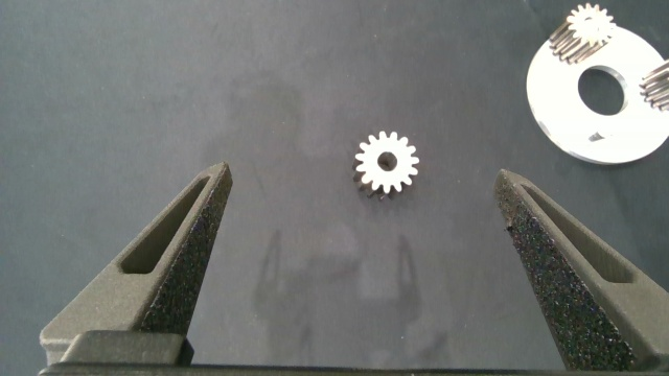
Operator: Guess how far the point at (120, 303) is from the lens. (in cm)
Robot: 6.9 cm from the camera.
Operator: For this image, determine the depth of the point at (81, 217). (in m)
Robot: About 0.273 m.
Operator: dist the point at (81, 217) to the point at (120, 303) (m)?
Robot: About 0.260 m.
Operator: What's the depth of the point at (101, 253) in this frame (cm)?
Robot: 26.8 cm, roughly.
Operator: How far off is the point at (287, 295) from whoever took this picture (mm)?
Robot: Estimated at 270 mm.
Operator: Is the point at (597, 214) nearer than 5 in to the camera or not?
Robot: No
